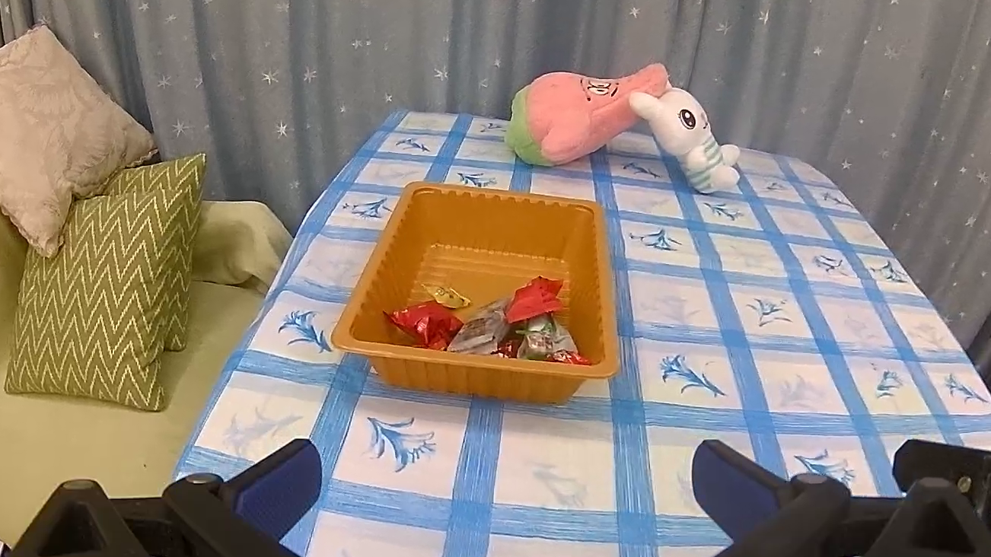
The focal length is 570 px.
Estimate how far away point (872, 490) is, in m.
0.388
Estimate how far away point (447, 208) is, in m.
0.605
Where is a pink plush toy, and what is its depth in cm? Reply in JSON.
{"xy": [562, 115], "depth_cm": 73.7}
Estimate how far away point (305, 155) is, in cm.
107.4
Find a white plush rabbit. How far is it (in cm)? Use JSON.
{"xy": [677, 118], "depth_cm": 71.5}
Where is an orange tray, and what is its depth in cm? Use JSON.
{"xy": [478, 242], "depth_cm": 61.8}
